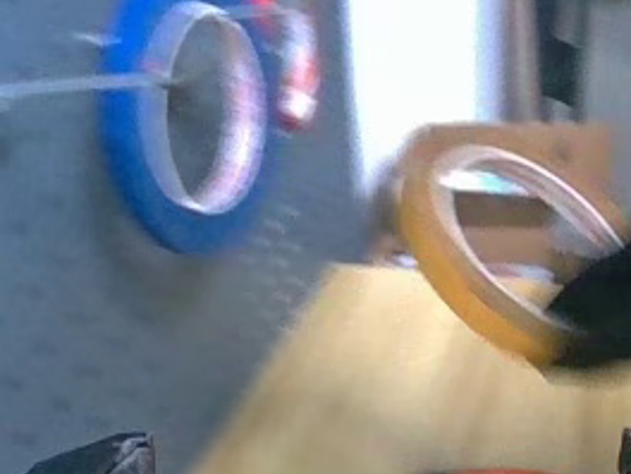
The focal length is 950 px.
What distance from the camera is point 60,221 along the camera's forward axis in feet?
1.115

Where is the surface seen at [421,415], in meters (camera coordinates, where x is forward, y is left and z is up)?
(0.497, -0.057, -0.096)

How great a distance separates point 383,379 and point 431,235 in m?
0.240

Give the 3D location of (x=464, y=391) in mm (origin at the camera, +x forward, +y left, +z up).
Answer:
(514, -82, -86)

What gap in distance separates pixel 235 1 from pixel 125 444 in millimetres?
322

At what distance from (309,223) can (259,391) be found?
0.431 ft

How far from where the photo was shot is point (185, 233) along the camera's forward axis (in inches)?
14.81

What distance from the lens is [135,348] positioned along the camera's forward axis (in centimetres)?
39.6

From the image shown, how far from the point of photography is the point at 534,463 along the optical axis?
45.3cm

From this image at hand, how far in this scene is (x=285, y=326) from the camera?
577 millimetres

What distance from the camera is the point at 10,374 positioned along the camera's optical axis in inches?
12.41

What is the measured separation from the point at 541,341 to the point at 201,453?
9.00 inches

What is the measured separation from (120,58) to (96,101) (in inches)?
1.19

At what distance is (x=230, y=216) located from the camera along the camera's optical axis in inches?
15.77

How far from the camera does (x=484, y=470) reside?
17.10 inches

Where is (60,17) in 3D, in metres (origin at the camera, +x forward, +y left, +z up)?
(0.340, 0.088, 0.075)

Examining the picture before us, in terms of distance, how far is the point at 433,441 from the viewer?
47.4 cm
